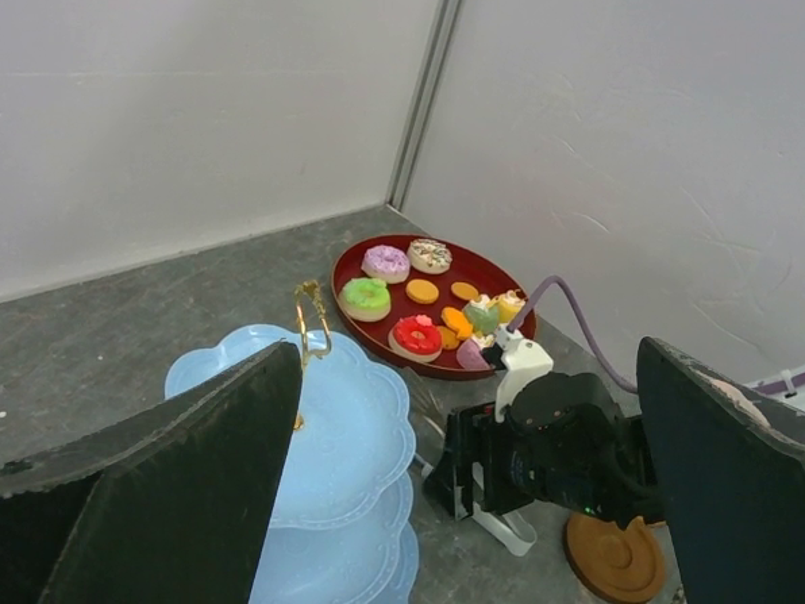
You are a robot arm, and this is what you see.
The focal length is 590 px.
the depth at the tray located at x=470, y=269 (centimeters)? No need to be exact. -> Its depth is about 94 cm.
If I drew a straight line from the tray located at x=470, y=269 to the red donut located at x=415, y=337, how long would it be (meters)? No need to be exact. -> My estimate is 0.23 m.
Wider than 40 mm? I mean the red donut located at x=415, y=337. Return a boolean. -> true
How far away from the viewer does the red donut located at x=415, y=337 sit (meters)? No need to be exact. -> Close to 0.74 m.
